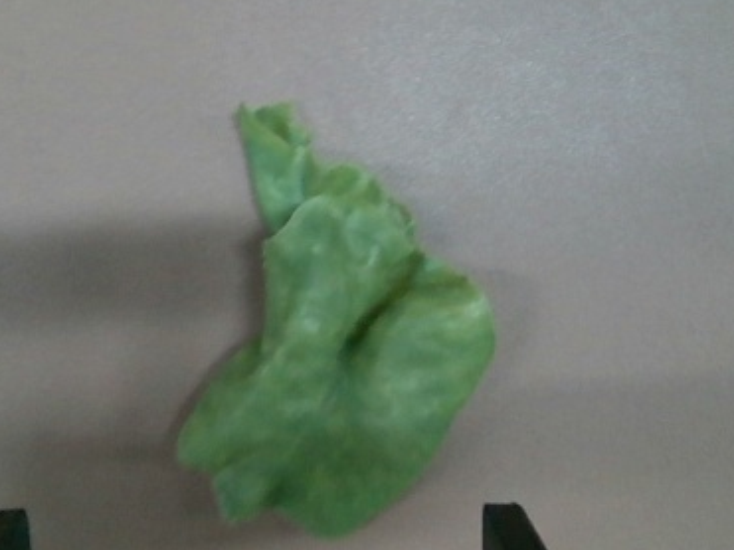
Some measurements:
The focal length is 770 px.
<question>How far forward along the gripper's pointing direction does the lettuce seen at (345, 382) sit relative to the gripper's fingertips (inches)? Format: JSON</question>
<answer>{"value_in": 2.4}</answer>
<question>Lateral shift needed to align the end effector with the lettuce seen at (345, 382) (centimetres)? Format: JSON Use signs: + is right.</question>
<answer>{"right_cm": 2.2}</answer>
